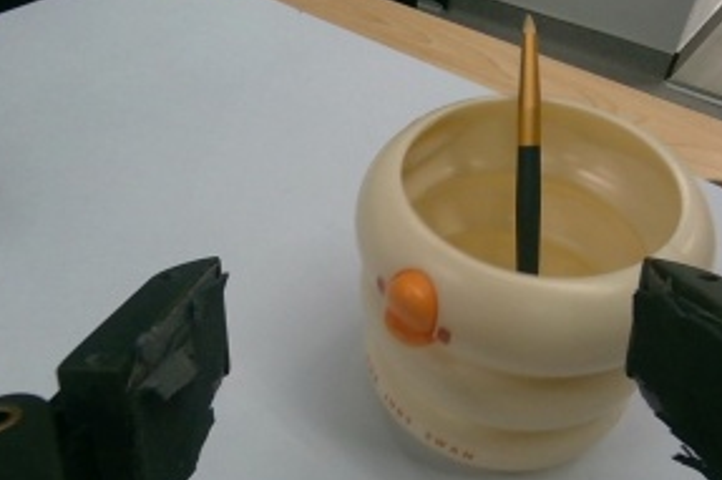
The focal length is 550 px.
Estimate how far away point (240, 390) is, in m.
0.221
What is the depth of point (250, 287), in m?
0.257
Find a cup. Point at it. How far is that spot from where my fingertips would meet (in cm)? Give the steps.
Where the fingertips would meet: at (419, 308), depth ≈ 11.2 cm
Cup: at (496, 343), depth ≈ 13.3 cm
Forward = object depth − fingertip depth = 13.3 − 11.2 = 2.1 cm
Right of the fingertips ≈ 2.1 cm
Down from the fingertips ≈ 1.0 cm
Total distance = √(forward² + right² + down²) = √(2.1² + 2.1² + 1.0²) = 3.1 cm
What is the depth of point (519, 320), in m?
0.130
